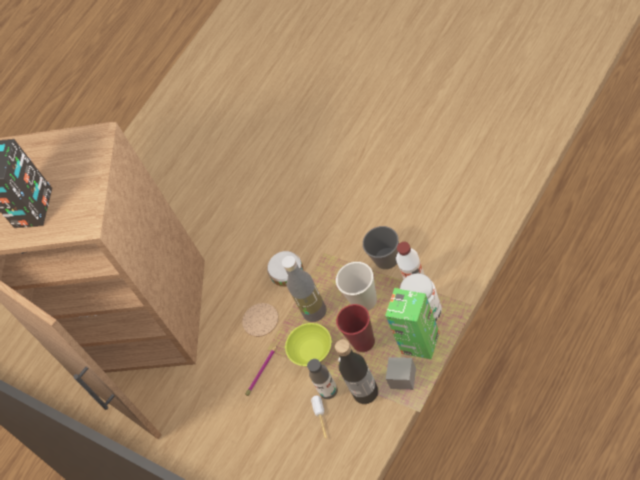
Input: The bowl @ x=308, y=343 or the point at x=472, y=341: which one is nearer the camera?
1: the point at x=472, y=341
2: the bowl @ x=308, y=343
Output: 2
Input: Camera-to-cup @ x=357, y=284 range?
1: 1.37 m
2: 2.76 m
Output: 2
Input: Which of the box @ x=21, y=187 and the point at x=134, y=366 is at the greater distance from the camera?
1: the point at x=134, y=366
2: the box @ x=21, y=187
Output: 1
